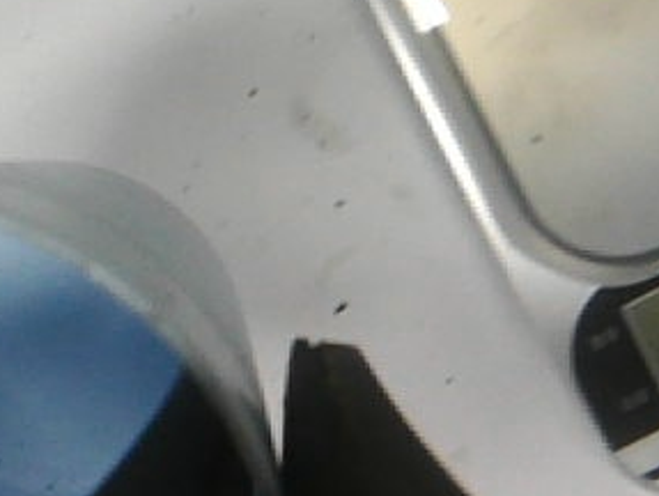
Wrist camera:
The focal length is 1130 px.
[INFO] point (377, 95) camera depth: 22.9 centimeters
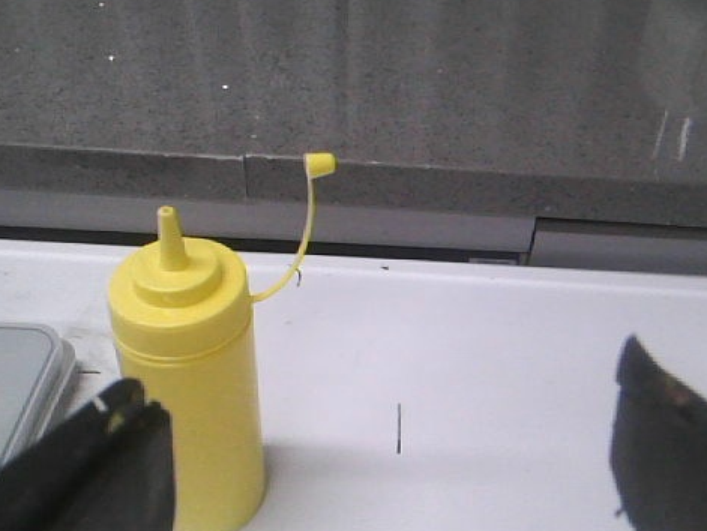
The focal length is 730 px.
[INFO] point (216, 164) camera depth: 54.4 centimeters
